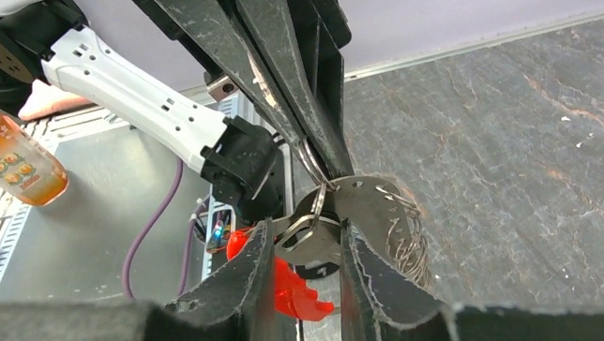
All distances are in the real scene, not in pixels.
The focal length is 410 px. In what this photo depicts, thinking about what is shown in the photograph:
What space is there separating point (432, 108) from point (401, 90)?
0.064 m

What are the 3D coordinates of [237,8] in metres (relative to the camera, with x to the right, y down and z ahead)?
(-0.023, -0.059, 0.151)

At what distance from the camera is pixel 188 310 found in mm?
70

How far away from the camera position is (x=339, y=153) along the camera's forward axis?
15.6cm

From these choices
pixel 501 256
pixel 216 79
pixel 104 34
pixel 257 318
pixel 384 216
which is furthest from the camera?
pixel 104 34

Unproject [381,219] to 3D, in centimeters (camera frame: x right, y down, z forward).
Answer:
(3.1, 1.9, 15.5)

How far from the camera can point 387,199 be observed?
156 mm

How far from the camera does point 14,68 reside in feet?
1.447

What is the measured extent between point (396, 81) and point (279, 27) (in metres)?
0.549

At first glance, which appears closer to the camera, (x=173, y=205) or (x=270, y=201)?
(x=270, y=201)

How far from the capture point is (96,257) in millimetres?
599

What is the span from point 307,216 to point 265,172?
34.0 cm

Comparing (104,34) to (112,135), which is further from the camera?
(112,135)

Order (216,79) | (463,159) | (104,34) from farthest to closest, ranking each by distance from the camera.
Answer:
(104,34) > (463,159) > (216,79)

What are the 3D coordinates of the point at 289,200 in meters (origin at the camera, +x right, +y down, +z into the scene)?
(-0.017, 0.042, 0.573)

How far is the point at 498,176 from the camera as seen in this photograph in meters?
0.507

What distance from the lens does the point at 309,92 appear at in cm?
15.4

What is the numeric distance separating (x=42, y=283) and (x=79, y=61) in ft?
1.161

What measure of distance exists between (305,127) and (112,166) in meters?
0.653

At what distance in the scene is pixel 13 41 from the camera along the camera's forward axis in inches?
16.24

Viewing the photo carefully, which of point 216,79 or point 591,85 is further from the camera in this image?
point 591,85

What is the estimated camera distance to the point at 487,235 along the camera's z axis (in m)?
0.464

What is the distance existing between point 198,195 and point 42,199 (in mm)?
281
